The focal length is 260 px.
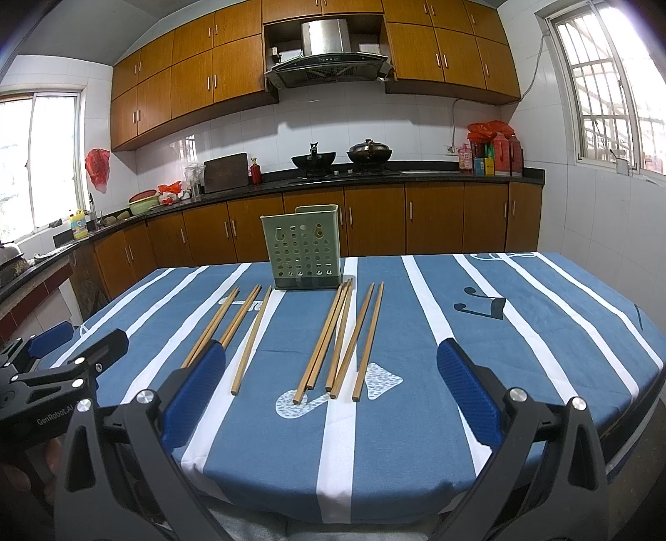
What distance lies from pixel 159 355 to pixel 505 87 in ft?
8.148

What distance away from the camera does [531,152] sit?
4.626 feet

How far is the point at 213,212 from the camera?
155.1 cm

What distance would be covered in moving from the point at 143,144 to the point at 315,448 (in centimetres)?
283.1

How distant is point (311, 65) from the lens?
4.240 ft

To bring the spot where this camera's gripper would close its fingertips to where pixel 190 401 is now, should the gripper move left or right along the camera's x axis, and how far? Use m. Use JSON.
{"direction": "left", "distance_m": 0.055}

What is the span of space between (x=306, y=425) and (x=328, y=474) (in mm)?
57

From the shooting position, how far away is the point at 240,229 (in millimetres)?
1598

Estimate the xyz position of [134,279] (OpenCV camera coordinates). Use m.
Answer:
(-1.411, 0.054, 1.430)

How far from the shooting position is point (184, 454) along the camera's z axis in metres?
0.165

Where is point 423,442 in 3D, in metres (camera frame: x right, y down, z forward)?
(0.080, 0.149, 0.176)

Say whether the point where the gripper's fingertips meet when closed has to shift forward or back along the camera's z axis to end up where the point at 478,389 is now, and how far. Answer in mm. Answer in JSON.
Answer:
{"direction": "back", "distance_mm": 53}

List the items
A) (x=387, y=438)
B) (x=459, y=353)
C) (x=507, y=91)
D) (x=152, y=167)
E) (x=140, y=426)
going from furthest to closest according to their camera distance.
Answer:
(x=152, y=167) → (x=507, y=91) → (x=387, y=438) → (x=459, y=353) → (x=140, y=426)

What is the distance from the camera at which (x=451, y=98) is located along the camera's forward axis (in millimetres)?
1663

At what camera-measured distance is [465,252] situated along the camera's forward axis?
1620 millimetres

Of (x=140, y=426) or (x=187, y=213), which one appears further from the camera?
(x=187, y=213)

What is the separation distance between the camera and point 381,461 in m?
0.166

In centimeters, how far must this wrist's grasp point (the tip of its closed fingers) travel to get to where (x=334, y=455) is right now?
12.8

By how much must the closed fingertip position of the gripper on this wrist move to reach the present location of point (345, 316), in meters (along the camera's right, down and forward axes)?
(0.018, 0.030, 0.244)

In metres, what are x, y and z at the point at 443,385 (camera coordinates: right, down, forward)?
(0.118, 0.121, 0.233)

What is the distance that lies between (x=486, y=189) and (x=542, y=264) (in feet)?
3.993

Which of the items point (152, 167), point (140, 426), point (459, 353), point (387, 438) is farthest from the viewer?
point (152, 167)

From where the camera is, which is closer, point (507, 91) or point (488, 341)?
point (488, 341)

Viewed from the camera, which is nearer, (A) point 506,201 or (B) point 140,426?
(B) point 140,426

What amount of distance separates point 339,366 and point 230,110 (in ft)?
7.181

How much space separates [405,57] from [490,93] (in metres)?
0.754

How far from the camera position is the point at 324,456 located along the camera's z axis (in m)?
0.176
